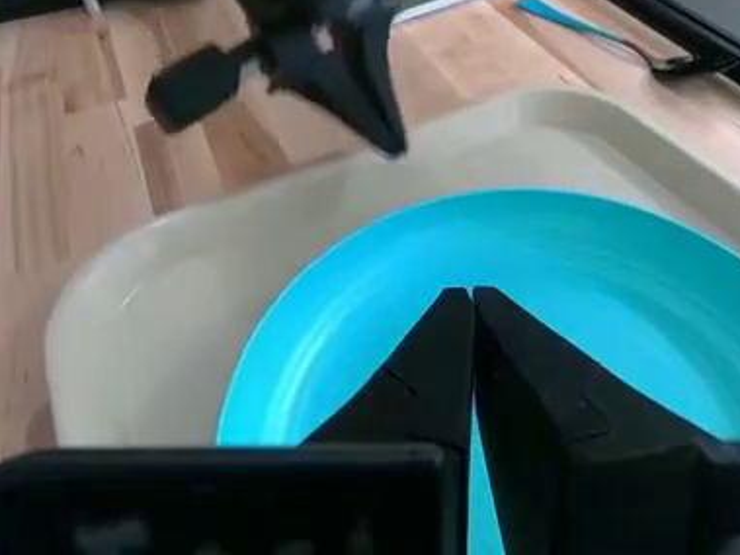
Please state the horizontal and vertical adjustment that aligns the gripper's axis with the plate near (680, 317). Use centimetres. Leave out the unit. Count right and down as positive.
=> [11.4, 10.1]
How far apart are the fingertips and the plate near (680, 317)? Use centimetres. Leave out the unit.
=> 22.9
